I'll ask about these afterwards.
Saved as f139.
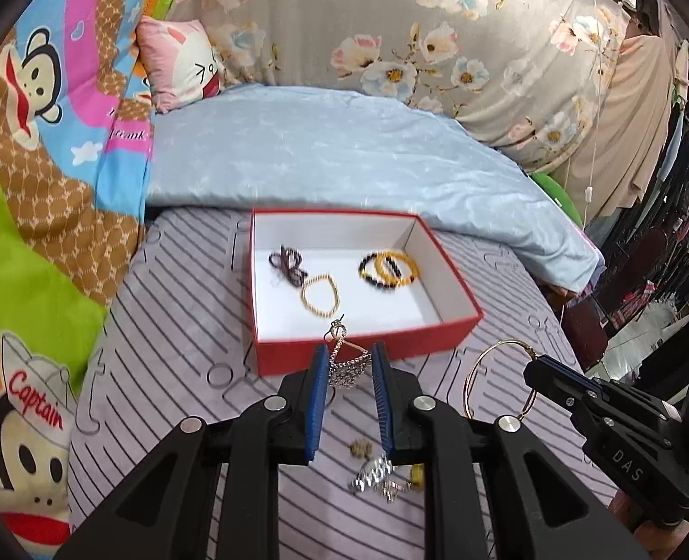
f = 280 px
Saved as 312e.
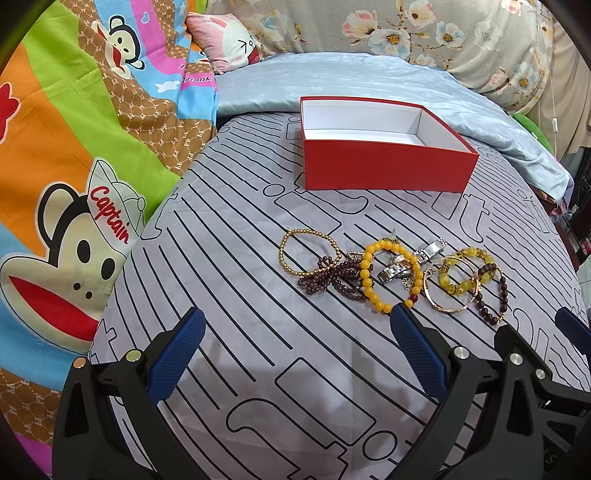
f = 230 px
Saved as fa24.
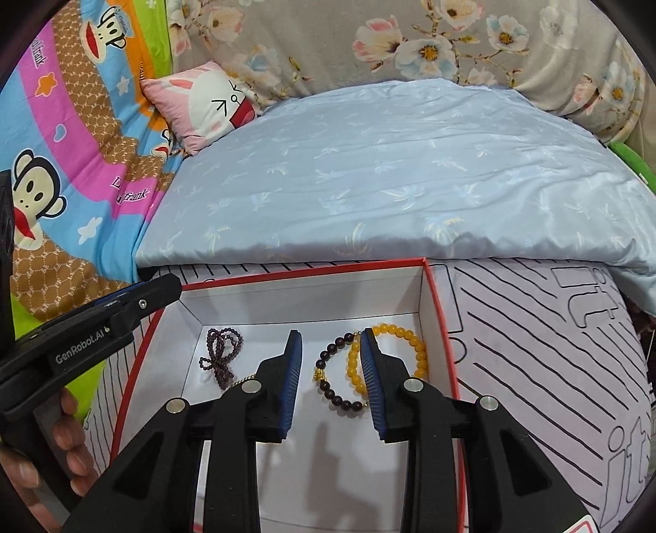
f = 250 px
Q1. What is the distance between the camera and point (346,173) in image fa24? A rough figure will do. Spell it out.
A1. Thirteen inches.

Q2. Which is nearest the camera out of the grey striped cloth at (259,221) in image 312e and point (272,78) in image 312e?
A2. The grey striped cloth at (259,221) in image 312e.

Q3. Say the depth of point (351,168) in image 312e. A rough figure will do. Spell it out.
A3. Nine inches.

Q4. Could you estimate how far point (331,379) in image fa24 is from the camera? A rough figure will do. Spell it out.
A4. Seven inches.

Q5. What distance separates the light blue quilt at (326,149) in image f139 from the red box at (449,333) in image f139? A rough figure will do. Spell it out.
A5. Eighteen inches.

